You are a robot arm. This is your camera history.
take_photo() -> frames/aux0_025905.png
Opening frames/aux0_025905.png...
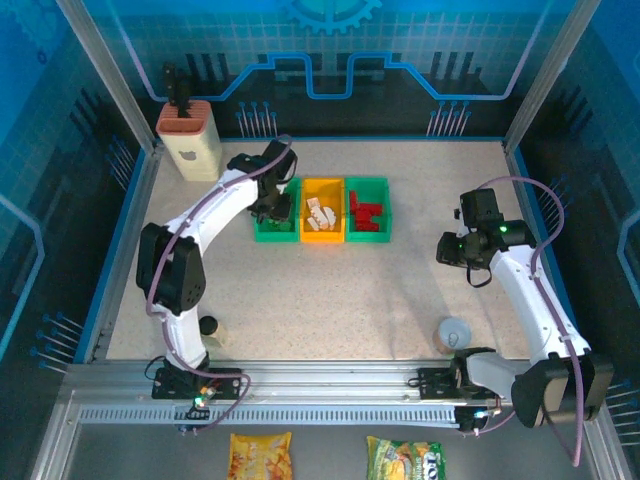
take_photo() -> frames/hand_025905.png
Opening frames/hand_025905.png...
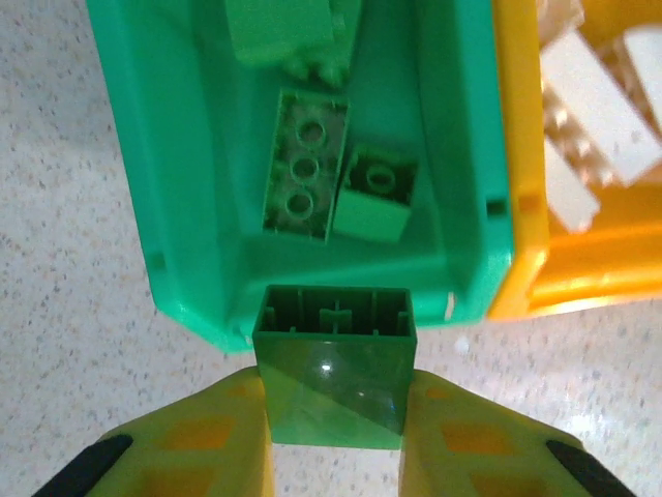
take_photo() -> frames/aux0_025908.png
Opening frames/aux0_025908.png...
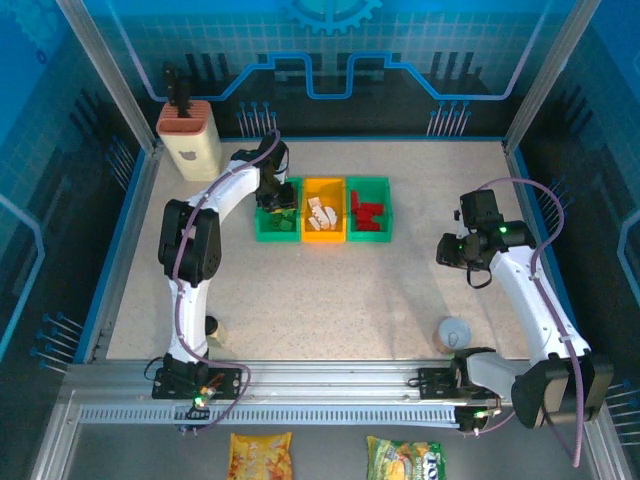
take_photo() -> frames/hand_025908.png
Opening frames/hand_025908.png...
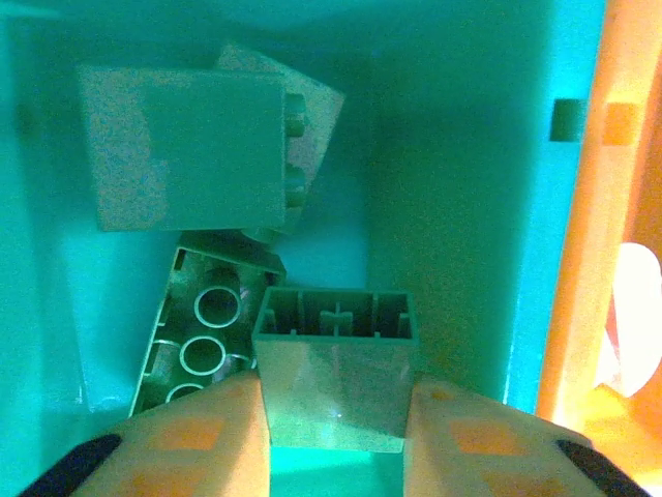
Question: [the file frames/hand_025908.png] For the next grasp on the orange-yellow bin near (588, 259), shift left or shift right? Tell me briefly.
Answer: Should be right.

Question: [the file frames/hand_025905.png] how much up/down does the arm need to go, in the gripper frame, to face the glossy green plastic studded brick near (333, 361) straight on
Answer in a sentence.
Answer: You need 16 millimeters up.

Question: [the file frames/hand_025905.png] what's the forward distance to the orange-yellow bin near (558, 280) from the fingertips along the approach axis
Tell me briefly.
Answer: About 74 millimeters along the axis.

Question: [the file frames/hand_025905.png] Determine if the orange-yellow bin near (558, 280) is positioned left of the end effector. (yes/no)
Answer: No

